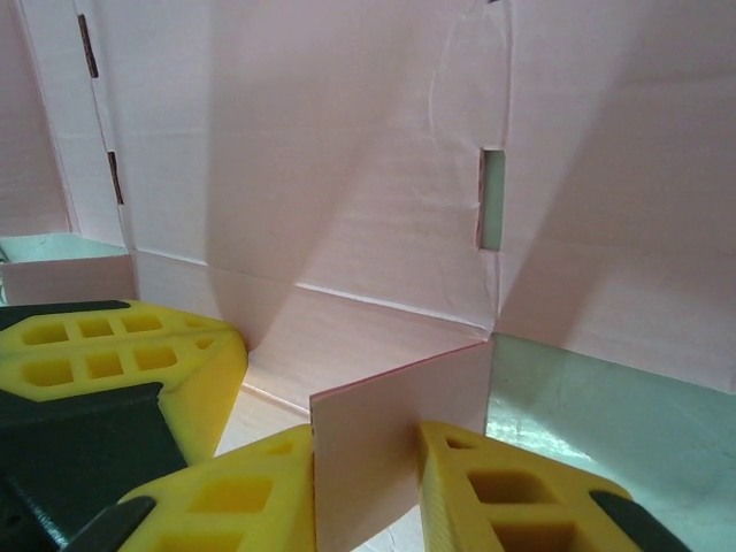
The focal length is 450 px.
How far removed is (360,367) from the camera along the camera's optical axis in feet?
0.399

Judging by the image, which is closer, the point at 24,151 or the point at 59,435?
the point at 59,435

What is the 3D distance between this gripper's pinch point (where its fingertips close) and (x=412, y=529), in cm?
4.8

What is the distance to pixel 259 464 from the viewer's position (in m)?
0.073

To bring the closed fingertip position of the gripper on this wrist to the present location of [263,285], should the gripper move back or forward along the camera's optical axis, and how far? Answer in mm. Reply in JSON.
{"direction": "forward", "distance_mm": 44}

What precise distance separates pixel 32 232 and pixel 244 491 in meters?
0.219

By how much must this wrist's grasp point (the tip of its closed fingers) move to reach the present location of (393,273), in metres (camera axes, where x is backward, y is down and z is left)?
(-0.015, -0.036, -0.006)

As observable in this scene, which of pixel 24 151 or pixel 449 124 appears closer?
pixel 449 124

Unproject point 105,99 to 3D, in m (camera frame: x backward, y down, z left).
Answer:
(-0.165, -0.066, 0.095)

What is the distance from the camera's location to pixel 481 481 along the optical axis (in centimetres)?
7.1

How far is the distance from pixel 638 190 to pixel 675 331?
2.5cm

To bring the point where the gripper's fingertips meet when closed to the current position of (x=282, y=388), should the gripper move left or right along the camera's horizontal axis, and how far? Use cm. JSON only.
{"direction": "left", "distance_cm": 2.7}

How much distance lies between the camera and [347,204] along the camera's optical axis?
111mm

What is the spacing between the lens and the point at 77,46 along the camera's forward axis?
0.551ft

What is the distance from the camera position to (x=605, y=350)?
8.4cm

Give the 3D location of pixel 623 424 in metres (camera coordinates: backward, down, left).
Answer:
(-0.085, 0.028, -0.050)

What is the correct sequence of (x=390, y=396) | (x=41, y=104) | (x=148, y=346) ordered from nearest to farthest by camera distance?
1. (x=390, y=396)
2. (x=148, y=346)
3. (x=41, y=104)

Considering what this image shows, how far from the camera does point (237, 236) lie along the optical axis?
139 millimetres

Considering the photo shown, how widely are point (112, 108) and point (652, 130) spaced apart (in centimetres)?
17.0

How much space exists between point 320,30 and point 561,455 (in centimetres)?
10.8

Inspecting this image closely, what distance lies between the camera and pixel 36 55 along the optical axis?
0.188m

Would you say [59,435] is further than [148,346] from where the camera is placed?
No

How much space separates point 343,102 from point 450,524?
0.088m

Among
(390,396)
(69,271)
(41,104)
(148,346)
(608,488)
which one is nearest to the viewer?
(608,488)

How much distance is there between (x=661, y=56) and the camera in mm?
69

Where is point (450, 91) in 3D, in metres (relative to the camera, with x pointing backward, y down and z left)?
(-0.090, -0.037, -0.017)
